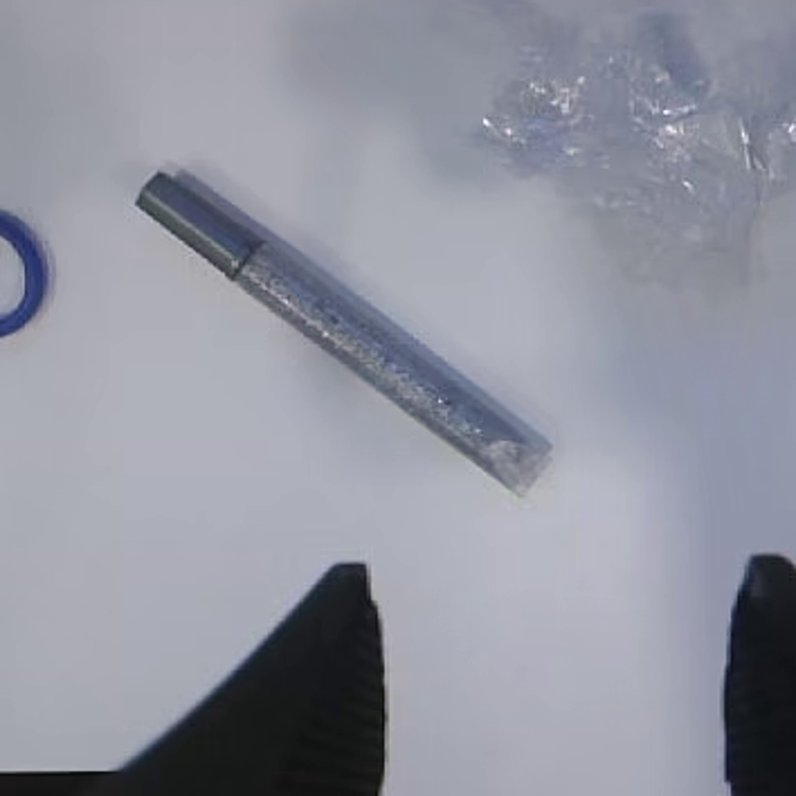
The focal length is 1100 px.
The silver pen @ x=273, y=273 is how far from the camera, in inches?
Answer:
approx. 11.6 inches
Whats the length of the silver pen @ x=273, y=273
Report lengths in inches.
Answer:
approx. 5.1 inches
